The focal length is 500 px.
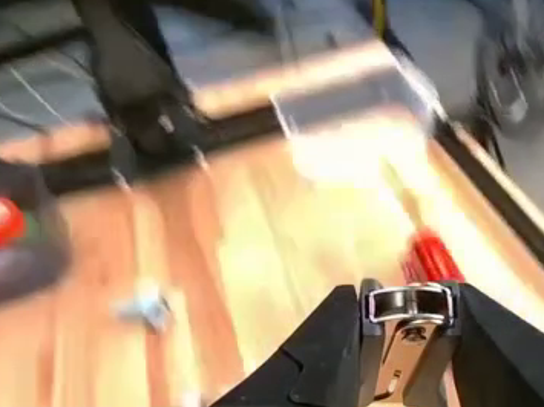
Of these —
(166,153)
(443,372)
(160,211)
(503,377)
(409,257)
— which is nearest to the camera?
(503,377)

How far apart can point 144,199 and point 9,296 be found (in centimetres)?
18.7

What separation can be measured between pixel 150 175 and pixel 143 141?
49mm

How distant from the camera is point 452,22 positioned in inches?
104.10

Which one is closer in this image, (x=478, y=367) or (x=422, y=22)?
(x=478, y=367)

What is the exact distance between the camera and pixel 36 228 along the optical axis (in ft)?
2.135

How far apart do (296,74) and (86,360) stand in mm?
542

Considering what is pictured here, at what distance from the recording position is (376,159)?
656mm

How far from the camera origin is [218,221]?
634 mm

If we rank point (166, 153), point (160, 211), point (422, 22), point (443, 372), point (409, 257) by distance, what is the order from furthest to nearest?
1. point (422, 22)
2. point (166, 153)
3. point (160, 211)
4. point (409, 257)
5. point (443, 372)

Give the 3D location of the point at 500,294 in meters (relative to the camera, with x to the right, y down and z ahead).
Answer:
(0.231, 0.092, 0.467)

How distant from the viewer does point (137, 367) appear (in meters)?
0.504

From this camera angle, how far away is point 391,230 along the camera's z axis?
56.2 centimetres

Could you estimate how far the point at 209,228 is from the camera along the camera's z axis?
628mm

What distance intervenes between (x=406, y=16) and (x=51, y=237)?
267.4cm

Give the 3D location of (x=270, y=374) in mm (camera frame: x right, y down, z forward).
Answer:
(0, 23, 67)

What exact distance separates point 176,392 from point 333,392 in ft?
1.475

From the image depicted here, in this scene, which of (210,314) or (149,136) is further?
(149,136)

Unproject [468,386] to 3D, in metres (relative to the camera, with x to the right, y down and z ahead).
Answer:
(0.035, 0.033, 0.084)

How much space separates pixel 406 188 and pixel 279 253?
0.588 feet

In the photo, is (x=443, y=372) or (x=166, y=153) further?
(x=166, y=153)

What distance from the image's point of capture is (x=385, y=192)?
1.998 feet

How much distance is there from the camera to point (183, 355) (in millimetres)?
502
